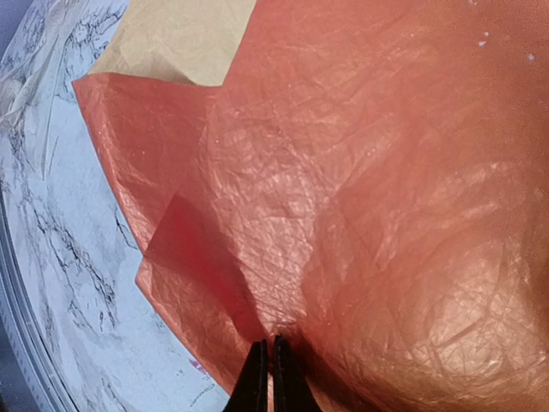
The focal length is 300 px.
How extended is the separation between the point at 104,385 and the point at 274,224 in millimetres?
153

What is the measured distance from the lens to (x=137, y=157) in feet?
0.352

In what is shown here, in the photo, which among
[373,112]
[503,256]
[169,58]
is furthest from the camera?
[169,58]

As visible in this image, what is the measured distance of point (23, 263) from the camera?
0.195 m

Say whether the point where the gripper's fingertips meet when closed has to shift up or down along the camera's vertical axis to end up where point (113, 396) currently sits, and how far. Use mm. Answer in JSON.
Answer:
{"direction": "down", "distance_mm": 65}

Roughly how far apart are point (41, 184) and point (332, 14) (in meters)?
0.223

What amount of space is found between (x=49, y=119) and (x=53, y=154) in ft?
0.122

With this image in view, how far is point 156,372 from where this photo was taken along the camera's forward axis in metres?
0.120

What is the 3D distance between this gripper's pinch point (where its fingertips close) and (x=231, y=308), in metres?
0.021

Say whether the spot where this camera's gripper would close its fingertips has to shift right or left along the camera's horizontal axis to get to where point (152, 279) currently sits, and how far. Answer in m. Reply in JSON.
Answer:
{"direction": "left", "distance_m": 0.044}

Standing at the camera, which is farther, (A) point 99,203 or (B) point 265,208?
(A) point 99,203

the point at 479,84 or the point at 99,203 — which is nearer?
the point at 479,84

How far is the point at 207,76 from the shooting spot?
11.6 cm

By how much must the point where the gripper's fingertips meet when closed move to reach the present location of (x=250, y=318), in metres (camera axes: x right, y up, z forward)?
(-0.007, 0.012, 0.004)

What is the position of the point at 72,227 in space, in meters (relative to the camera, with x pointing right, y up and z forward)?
(-0.120, -0.015, 0.155)

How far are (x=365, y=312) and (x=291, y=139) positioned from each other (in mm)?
59

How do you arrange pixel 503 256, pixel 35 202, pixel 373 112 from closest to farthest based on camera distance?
pixel 503 256, pixel 373 112, pixel 35 202

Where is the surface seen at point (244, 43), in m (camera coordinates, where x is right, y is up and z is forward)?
(-0.009, 0.064, 0.107)

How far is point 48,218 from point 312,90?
195 mm

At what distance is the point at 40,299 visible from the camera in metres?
0.177

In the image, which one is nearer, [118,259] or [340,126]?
[340,126]

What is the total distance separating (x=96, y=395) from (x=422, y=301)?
19.7cm

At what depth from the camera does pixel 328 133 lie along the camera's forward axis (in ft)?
0.297

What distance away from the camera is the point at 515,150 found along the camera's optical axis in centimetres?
6.4

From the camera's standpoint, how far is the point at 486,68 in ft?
0.218

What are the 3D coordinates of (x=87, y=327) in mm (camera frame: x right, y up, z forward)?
(-109, -75, 146)

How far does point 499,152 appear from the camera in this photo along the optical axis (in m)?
0.066
